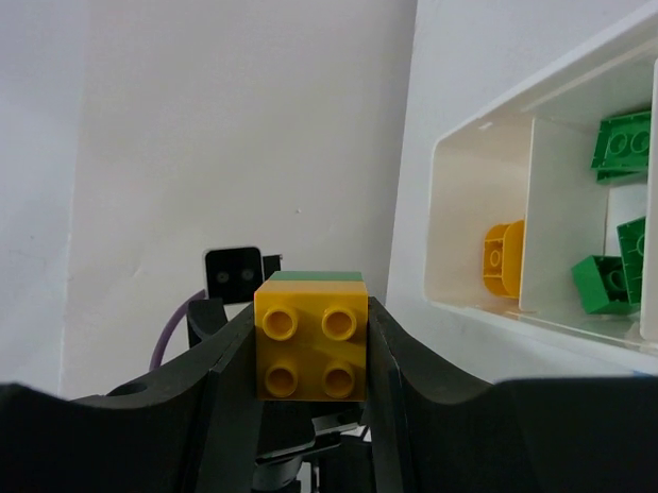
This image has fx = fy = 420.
**Question:** i need the depth for the point at (20,155)
A rough figure will do.
**Answer:** ~710 millimeters

**Question:** How far apart, point to point, are the point at (642,143) and the point at (164,120)? A rough figure will do.
**Answer:** ~694 millimeters

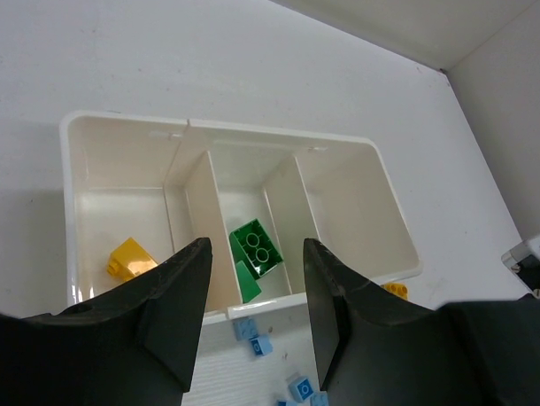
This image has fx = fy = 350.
**Question:** i need the depth for the point at (134,351)
A rough figure will do.
**Answer:** ~66 millimeters

**Question:** How far apart, point to point, are the point at (43,141) and the point at (453,298)? A rough figure will do.
**Answer:** ~503 millimeters

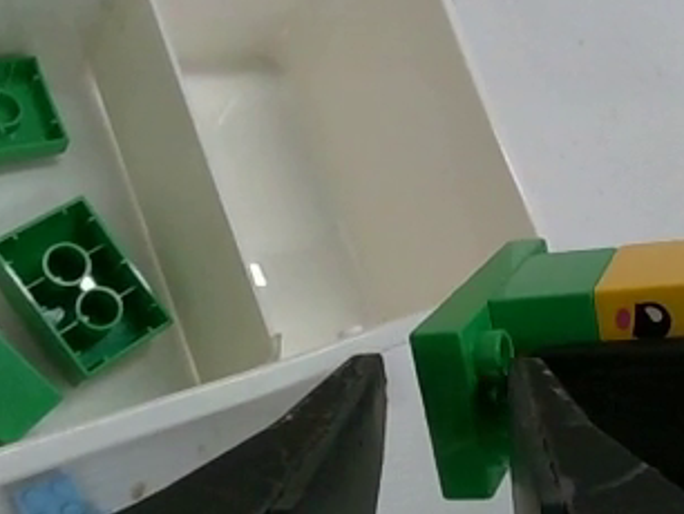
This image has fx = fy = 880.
**Question:** i need the depth for the point at (524,79)
A rough figure will do.
**Answer:** ~432 millimeters

**Question:** How far apart, point to point, are the point at (399,363) and the point at (524,79)? A rough figure will do.
**Answer:** ~170 millimeters

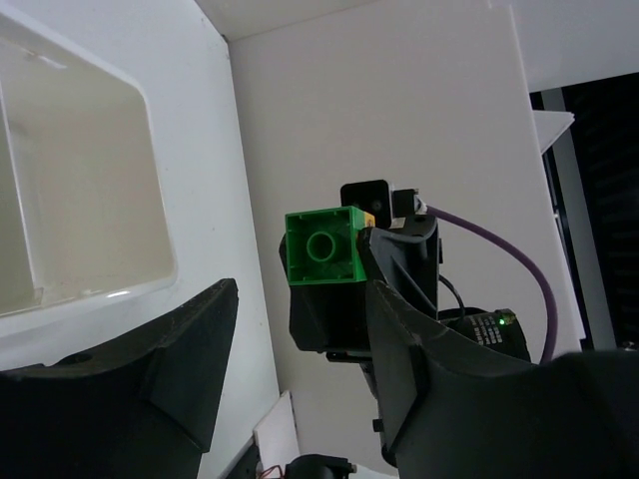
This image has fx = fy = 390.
**Question:** i need the depth for the point at (109,265)
A rough figure will do.
**Answer:** ~273 millimeters

**Question:** How far apart, point to point, are the point at (585,61) and the point at (11,289)? A rough figure will do.
**Answer:** ~1173 millimeters

